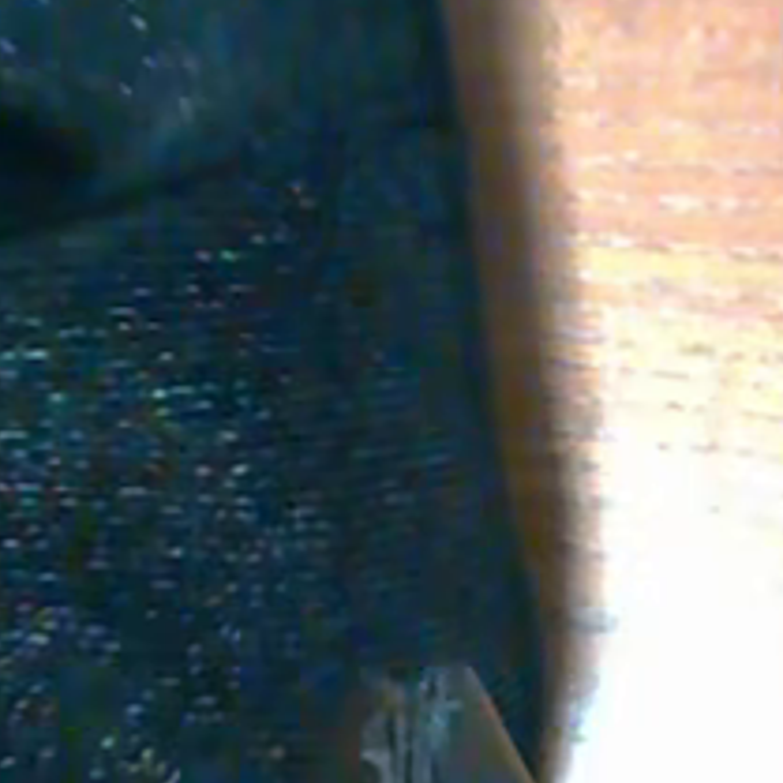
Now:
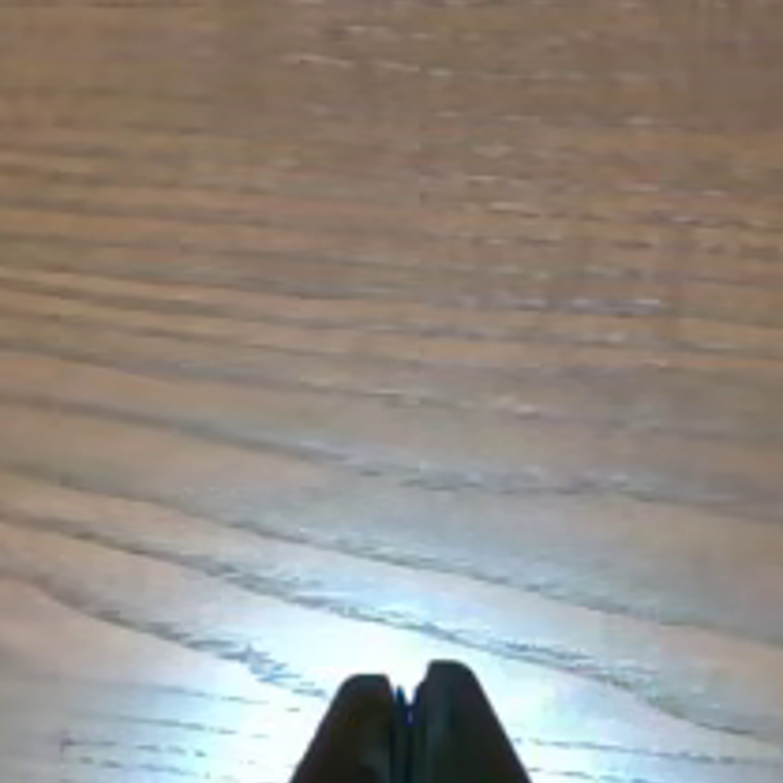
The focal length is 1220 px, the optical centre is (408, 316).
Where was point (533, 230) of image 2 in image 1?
[571, 354]
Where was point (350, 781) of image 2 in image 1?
on the gripper
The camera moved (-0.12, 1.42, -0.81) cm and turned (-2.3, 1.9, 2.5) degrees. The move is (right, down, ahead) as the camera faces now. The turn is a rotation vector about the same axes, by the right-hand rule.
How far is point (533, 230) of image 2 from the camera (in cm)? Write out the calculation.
In image 1: (571, 354)
Lens distortion: small
Without the rotation = (571, 354) rotated by (2.3, -1.9, -2.5) degrees = (530, 299)
Shift in y = 299 - 230 = 69 px
Pixels from centre = 299 - 316 = -17 px
Depth = (focal length · move down - pixels from centre · move ahead) / shift = (1220 · 1.42 - (-17) · (-0.81)) / 69 = (1732.4 - 13.77) / 69 = 1718.63 / 69 = 24.9 cm
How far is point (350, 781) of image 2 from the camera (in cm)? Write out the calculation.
In image 1: it moves with the camera, so can't triangulate
Depth by eye ≈ 7.3 cm
